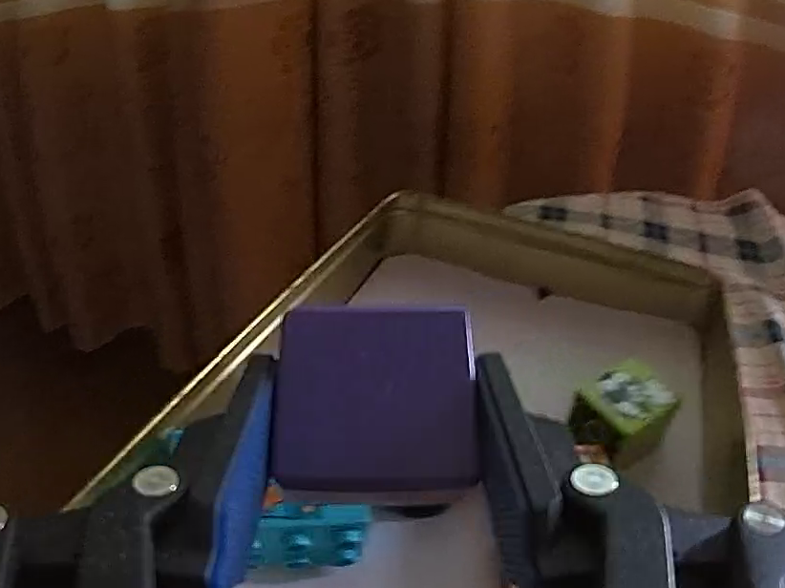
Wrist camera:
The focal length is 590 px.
Operator: Judging by the image, how wide do you think the purple cube near <377, 387> is? In mm, please. Tell me briefly.
Robot: The purple cube near <377, 387> is approximately 38 mm in width.
Operator: Which of the green cube near <621, 412> and the purple cube near <377, 387> is the camera farther from? Answer in a sentence.
Robot: Of the green cube near <621, 412> and the purple cube near <377, 387>, the camera is farther from the green cube.
